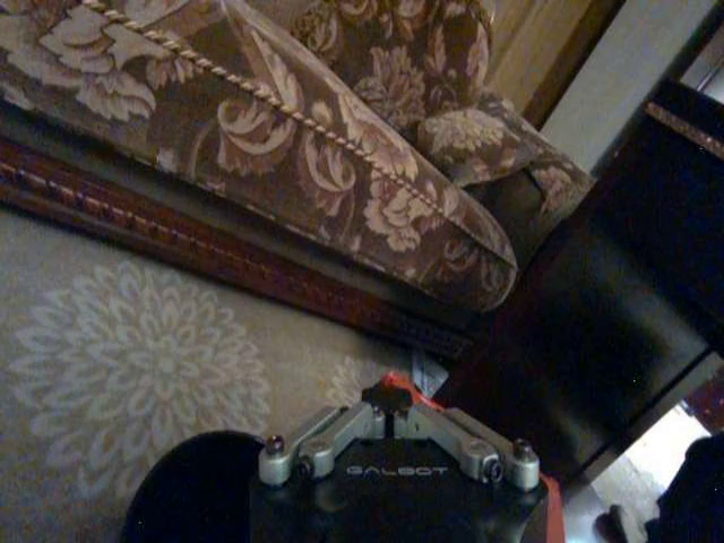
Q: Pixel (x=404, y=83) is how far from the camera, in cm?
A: It's about 139.3 cm away.
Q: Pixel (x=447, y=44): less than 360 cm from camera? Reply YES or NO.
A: YES.
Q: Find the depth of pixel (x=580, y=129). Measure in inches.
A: The depth is 94.5 in.
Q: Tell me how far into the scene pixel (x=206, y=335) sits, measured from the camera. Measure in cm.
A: About 84.7 cm from the camera.
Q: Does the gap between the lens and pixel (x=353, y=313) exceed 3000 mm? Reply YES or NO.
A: NO.
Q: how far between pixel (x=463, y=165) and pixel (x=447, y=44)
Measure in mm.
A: 465 mm
